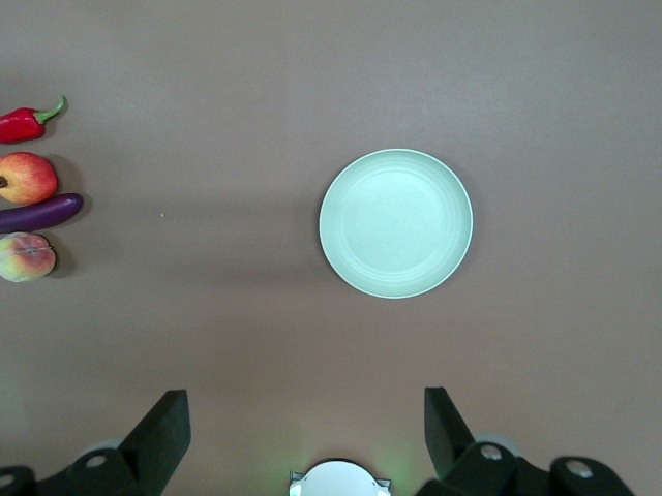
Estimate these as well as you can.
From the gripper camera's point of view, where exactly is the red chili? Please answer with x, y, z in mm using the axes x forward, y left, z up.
[583, 458, 184]
